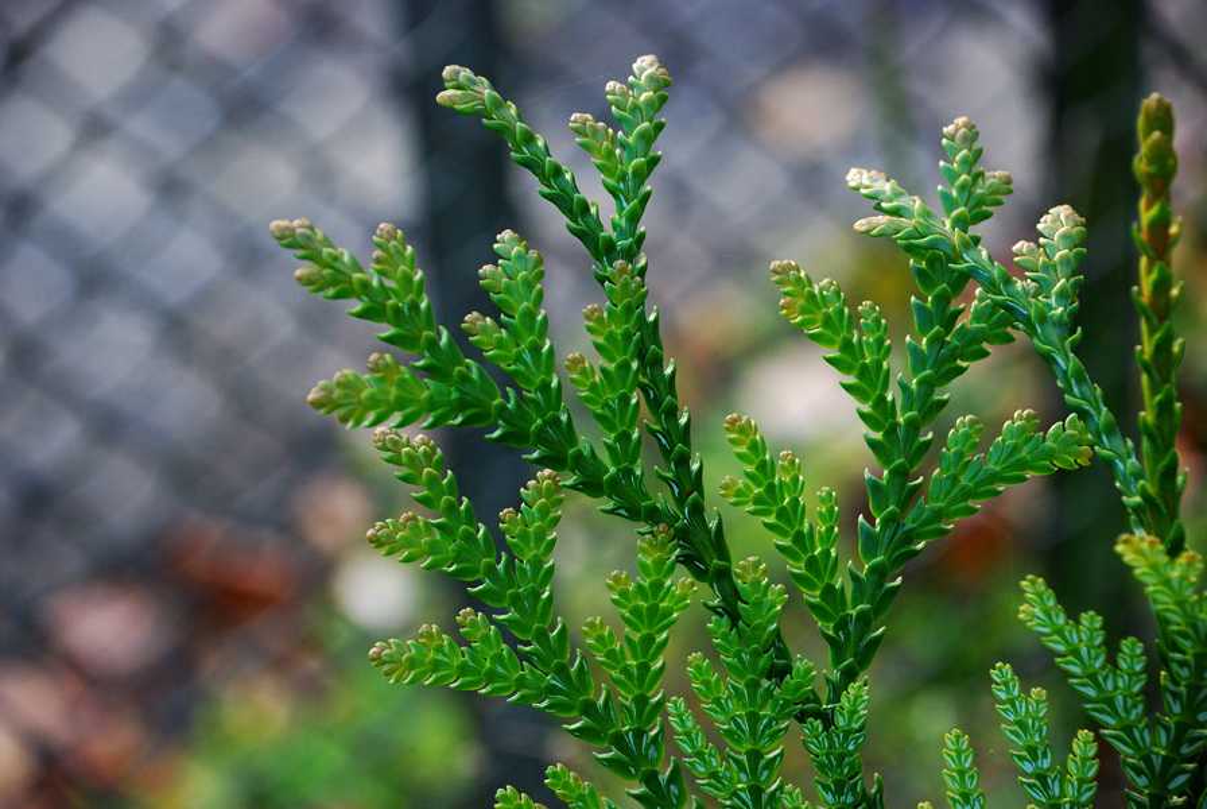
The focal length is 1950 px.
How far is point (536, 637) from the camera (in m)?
0.233
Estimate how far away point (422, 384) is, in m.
0.225
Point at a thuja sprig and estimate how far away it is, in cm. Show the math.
Position in the image: (609, 266)
Edges: (480, 77), (781, 670)
Size in the image = sqrt((781 - 480)**2 + (670 - 77)**2) = 665 px
True size ~ 8.0 cm
Distance = focal length * true size / size in the image = 1950 * 8.0 / 665 = 23.5 cm
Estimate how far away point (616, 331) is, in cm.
22.8
